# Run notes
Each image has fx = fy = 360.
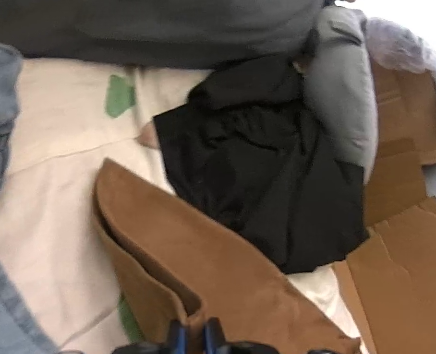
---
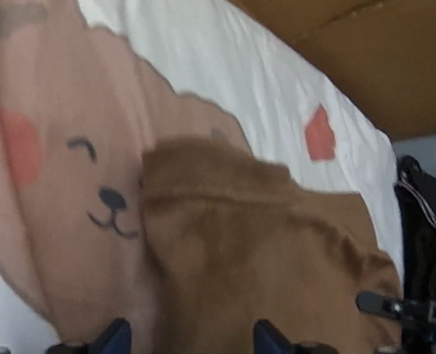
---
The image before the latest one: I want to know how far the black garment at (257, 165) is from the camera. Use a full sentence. From the look of it, the black garment at (257, 165) is 0.362 metres from the camera.
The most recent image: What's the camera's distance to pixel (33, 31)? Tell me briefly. In camera coordinates, pixel (33, 31) has a depth of 0.145 metres.
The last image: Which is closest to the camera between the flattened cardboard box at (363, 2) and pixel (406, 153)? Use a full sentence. In the depth comparison of the flattened cardboard box at (363, 2) and pixel (406, 153), the closer one is the flattened cardboard box at (363, 2).
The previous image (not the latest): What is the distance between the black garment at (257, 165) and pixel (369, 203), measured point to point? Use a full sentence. The straight-line distance between the black garment at (257, 165) and pixel (369, 203) is 0.343 metres.
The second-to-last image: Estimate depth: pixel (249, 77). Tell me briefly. Pixel (249, 77) sits 0.369 metres from the camera.
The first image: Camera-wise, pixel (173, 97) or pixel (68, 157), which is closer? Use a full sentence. Between pixel (173, 97) and pixel (68, 157), the one that comes first in depth is pixel (68, 157).
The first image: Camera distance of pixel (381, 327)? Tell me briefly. Looking through the camera, pixel (381, 327) is about 0.594 metres away.
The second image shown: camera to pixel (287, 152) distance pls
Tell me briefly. Looking through the camera, pixel (287, 152) is about 0.287 metres away.
